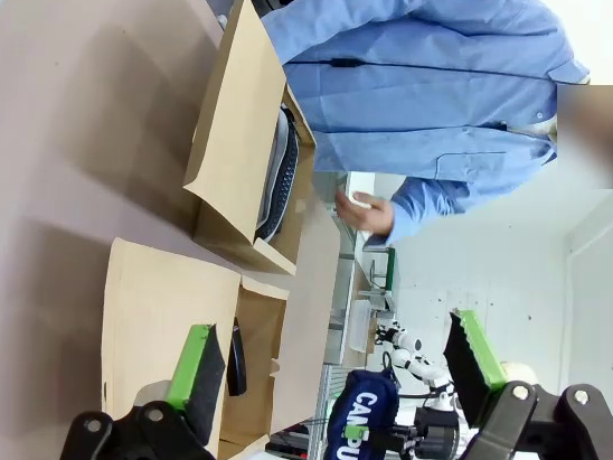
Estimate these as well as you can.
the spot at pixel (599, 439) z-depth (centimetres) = 7
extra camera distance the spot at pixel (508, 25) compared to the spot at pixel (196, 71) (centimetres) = 9
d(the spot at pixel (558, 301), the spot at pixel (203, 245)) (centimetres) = 335
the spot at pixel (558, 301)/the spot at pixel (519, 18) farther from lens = spot at pixel (558, 301)
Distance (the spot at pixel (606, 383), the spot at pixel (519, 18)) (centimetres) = 253
